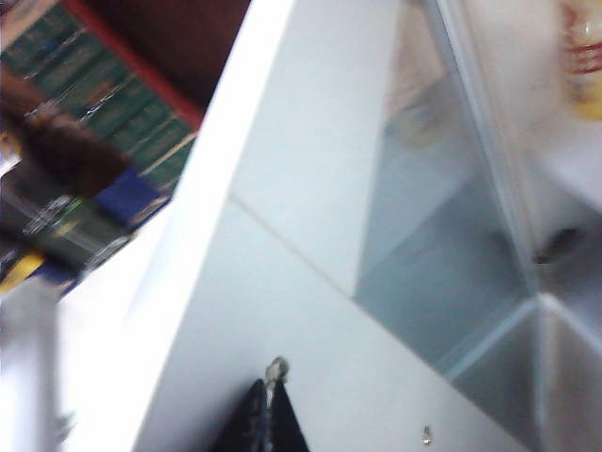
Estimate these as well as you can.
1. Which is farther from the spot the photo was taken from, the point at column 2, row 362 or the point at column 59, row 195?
Probably the point at column 59, row 195.
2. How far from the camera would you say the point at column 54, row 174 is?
Roughly 4.1 feet from the viewpoint.
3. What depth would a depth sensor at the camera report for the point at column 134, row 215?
Estimated at 4.8 feet.
